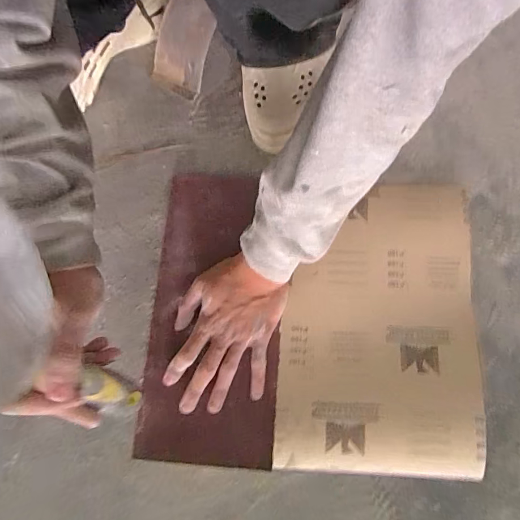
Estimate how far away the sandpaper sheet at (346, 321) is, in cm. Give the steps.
Opposite edges: (149, 334), (478, 334)
Actual size ≈ 35.2 cm
Size in pixels = 478 − 149 = 329 px
Focal length ≈ 380 px
Depth = focal length × actual size ÷ size in pixels = 380 × 35.2 ÷ 329 = 40.7 cm
